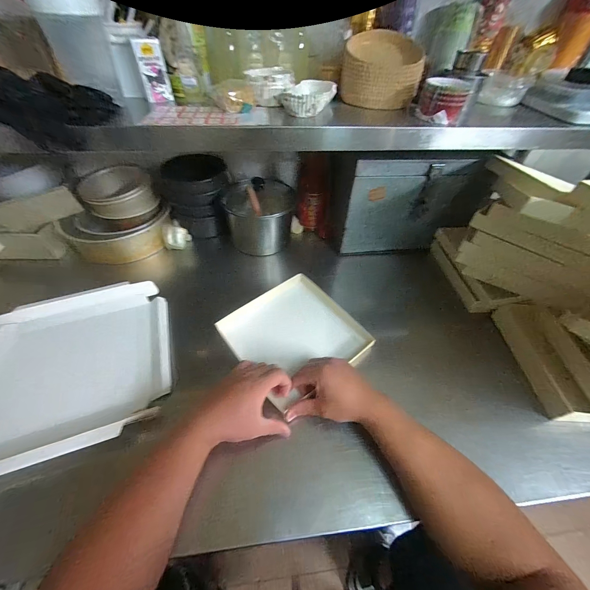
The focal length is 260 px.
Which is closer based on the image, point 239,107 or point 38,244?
point 239,107

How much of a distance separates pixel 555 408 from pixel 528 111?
2.000ft

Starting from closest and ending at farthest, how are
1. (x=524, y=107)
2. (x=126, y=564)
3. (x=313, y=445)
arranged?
(x=126, y=564) → (x=313, y=445) → (x=524, y=107)

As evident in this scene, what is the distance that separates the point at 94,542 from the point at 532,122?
3.347 ft

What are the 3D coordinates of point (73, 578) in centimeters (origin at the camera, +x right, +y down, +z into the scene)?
(-22.1, 28.2, 26.4)

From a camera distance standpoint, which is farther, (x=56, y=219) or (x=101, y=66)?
(x=56, y=219)

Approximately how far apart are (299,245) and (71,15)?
60.0 centimetres

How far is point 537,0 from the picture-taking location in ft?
1.942

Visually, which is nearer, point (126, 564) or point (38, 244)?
point (126, 564)

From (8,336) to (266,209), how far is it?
60.6 cm

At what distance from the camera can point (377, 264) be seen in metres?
0.724

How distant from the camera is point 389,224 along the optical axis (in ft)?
2.159

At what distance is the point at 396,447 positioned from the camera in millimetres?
362

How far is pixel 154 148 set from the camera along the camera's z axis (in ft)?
2.163

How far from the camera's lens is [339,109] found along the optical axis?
536 mm

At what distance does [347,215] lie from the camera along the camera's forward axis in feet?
2.057

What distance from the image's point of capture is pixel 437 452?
13.65 inches

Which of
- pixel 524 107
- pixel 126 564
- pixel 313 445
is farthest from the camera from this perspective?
pixel 524 107

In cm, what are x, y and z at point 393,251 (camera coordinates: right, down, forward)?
(26.4, -11.8, 71.3)

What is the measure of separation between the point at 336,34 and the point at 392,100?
0.212 meters

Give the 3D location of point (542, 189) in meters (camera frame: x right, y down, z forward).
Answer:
(0.402, -0.171, 0.430)

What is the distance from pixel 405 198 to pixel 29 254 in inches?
35.33

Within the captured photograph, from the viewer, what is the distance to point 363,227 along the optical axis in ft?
2.144
